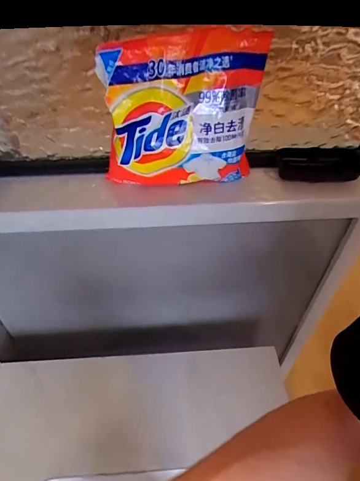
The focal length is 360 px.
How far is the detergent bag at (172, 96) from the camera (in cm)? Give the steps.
Endpoints: (95, 65), (265, 65)
Physical span ≈ 20.2 cm
Span in the image = 265 - 95 = 170 px
Depth = focal length * physical span / span in the image = 360 * 20.2 / 170 = 42.8 cm
